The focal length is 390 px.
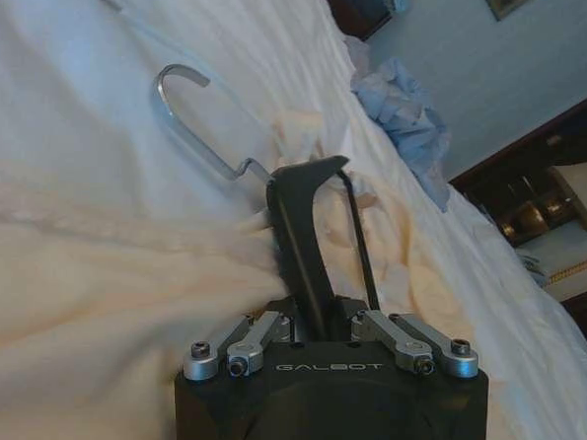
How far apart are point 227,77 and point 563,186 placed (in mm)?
2401

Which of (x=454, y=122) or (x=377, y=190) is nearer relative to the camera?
(x=377, y=190)

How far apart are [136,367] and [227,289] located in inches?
2.48

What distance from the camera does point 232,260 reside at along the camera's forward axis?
21.1cm

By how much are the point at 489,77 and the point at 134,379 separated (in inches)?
141.57

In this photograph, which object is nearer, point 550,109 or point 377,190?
point 377,190

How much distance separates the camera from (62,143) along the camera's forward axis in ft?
0.525

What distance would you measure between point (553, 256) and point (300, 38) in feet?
7.684

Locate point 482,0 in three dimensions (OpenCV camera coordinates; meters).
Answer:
(1.389, -1.611, 2.814)

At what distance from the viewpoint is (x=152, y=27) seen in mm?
273

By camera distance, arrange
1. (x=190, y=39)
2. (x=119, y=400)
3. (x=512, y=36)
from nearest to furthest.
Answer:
(x=119, y=400)
(x=190, y=39)
(x=512, y=36)

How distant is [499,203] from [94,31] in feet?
12.370

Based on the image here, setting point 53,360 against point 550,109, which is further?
point 550,109

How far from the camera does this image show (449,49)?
301.8 cm

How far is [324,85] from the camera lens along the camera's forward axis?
0.596 m

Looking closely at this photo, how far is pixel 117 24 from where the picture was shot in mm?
240

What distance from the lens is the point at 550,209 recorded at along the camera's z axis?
7.404 ft

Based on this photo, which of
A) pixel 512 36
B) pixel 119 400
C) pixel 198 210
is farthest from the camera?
pixel 512 36

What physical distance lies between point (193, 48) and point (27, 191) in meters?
0.211

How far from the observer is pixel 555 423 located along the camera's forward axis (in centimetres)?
63.2

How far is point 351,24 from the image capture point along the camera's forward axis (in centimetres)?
255.8

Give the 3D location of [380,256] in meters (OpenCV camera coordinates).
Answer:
(0.087, 0.037, 0.390)

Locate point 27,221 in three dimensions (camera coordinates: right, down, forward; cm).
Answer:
(-9.0, 0.0, 13.1)
